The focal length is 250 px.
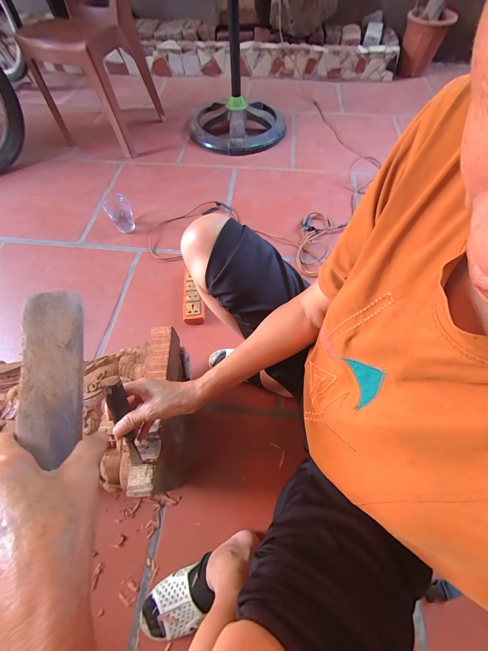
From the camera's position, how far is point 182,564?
1.679 feet

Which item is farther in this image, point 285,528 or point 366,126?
point 366,126

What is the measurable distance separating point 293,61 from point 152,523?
85.52 inches

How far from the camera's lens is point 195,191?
1.092 m

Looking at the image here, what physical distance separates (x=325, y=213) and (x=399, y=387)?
89.7 cm

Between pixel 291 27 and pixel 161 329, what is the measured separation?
1.875 m

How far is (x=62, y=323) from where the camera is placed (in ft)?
0.849

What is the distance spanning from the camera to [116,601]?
487mm

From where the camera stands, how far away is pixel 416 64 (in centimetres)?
142.9

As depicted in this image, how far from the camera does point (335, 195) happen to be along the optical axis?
102.3 cm

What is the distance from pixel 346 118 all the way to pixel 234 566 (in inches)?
72.28

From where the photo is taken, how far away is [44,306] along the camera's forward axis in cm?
26.6

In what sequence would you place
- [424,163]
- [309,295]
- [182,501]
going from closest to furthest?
[424,163] < [309,295] < [182,501]

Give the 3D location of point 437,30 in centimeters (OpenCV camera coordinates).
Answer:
(104.0, -158.6, 136.6)

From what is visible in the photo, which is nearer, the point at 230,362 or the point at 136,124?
the point at 230,362

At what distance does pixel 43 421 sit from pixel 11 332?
2.589 ft

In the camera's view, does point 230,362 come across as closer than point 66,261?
Yes

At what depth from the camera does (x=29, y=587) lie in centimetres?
12.0

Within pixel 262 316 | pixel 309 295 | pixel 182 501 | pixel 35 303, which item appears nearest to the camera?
pixel 35 303

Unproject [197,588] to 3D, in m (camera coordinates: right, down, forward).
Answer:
(-0.082, 0.461, 0.445)

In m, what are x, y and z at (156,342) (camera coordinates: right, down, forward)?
(-0.173, 0.034, 0.502)

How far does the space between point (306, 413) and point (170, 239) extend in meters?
0.789

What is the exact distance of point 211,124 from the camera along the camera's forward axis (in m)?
1.210
